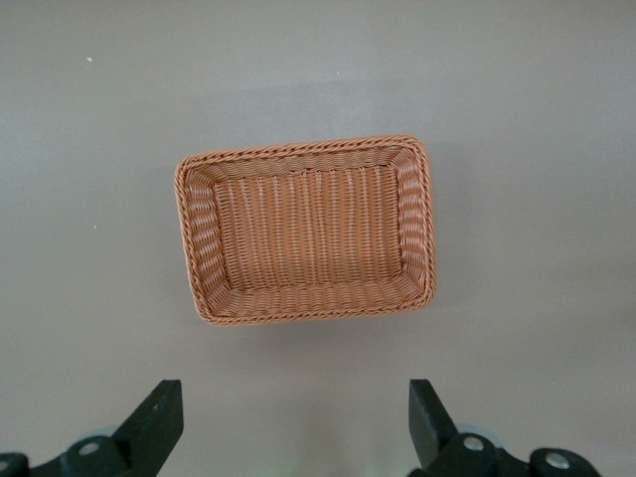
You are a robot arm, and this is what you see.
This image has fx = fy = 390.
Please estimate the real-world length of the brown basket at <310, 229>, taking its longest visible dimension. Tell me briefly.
I make the brown basket at <310, 229> about 34.0 cm.

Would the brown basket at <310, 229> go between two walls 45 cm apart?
Yes

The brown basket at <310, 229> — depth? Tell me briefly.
The camera is 58.2 cm from the brown basket at <310, 229>.

